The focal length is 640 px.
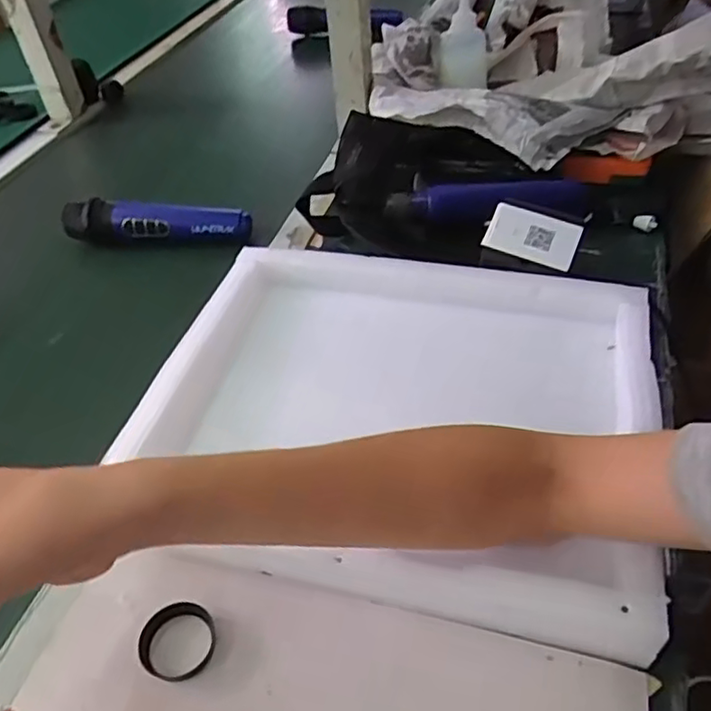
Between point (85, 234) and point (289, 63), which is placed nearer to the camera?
point (85, 234)

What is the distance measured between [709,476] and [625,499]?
45 millimetres

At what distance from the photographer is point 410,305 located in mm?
552

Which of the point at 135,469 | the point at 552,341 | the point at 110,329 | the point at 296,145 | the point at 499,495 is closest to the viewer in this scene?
the point at 135,469

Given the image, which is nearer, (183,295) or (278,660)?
(278,660)

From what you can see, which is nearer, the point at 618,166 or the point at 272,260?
the point at 272,260

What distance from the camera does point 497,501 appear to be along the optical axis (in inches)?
13.71

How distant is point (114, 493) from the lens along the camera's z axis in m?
0.278

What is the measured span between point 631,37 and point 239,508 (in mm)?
1381

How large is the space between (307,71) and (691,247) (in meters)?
0.709

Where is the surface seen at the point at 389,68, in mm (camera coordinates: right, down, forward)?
(46, -389, 861)

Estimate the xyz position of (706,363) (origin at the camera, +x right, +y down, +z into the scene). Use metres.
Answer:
(0.422, 0.010, 0.763)

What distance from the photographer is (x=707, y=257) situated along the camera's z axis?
0.688 m

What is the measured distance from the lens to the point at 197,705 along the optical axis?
0.357 meters

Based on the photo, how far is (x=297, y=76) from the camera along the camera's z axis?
1106 millimetres

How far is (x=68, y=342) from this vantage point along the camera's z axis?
0.602 m

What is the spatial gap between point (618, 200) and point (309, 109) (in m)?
0.601

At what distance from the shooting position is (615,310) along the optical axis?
1.699 ft

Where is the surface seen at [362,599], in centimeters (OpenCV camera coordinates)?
(0.4, 15.0, 38.9)

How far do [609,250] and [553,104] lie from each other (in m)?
0.176

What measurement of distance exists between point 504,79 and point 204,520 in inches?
30.47

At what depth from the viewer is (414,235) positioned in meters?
0.643

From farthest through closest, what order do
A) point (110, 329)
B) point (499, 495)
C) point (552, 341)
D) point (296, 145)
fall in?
point (296, 145) > point (110, 329) > point (552, 341) > point (499, 495)
